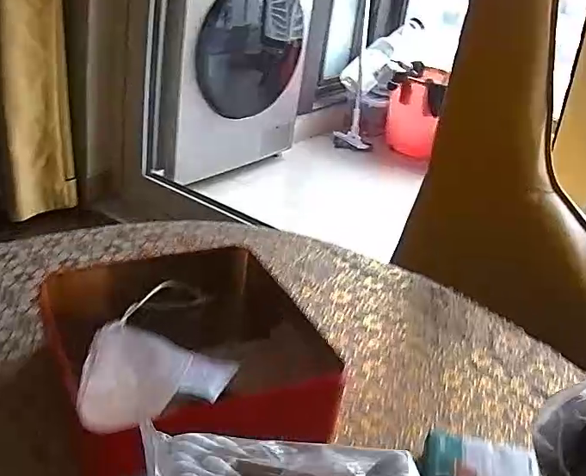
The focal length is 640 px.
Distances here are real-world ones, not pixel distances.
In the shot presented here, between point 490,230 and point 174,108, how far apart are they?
3.823 feet

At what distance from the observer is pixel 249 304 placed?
55.9cm

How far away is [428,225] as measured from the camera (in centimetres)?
93.8

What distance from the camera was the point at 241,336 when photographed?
0.554m

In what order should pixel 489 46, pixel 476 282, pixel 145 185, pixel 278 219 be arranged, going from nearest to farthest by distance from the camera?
pixel 489 46 < pixel 476 282 < pixel 145 185 < pixel 278 219

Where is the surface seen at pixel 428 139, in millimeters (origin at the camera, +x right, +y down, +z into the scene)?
(530, -393, 2489)

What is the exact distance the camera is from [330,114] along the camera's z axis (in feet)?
8.558

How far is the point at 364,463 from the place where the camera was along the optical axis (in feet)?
0.478

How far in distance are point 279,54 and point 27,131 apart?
0.901 meters

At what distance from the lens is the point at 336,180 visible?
222.4cm

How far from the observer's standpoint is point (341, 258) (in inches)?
26.76

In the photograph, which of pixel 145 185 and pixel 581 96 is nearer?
pixel 581 96

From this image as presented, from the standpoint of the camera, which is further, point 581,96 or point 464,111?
point 581,96

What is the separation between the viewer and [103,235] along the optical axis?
66.4 centimetres

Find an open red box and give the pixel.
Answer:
[217, 346]

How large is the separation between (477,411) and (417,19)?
8.265ft

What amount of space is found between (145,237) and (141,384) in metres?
0.271

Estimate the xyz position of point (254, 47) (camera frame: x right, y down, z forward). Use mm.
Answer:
(-119, -598, 1961)
